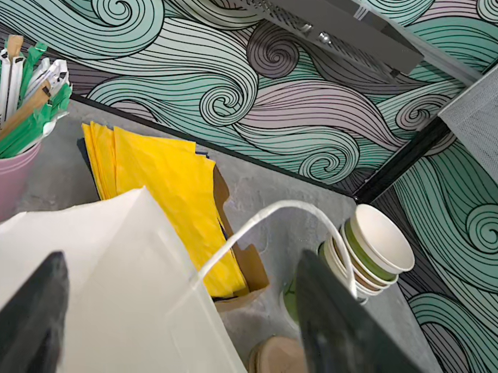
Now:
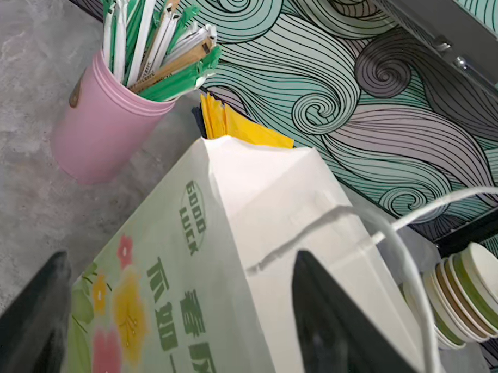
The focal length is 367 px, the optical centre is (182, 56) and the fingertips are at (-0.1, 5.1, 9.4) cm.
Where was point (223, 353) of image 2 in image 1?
out of view
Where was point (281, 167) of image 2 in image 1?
[116, 215]
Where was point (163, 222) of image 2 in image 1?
out of view
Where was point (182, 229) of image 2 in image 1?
out of view
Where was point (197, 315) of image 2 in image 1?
out of view
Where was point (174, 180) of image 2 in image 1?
out of view
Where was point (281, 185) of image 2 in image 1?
[123, 231]
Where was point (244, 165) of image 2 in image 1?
[56, 234]
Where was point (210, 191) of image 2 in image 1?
out of view
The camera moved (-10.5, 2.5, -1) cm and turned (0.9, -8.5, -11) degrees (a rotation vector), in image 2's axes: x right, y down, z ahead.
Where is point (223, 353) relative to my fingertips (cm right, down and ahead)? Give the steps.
In image 1: out of view, so can't triangulate
Estimated depth ≈ 17.1 cm
Right of the camera ≈ 1.9 cm
Down from the camera ≈ 13.0 cm
Offset = (right, down, depth) - fingertips = (1.9, 13.0, 17.1) - (-0.1, 5.1, 9.4) = (2.0, 7.9, 7.7) cm
Would the fingertips close on that exact spot? no
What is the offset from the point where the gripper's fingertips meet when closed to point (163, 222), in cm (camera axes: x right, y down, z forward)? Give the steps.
In image 1: out of view, so can't triangulate
Estimated depth ≈ 23.6 cm
Right of the camera ≈ -1.2 cm
Down from the camera ≈ 10.0 cm
Offset = (right, down, depth) - fingertips = (-1.2, 10.0, 23.6) - (-0.1, 5.1, 9.4) = (-1.1, 4.9, 14.2) cm
Would the fingertips close on that exact spot? no
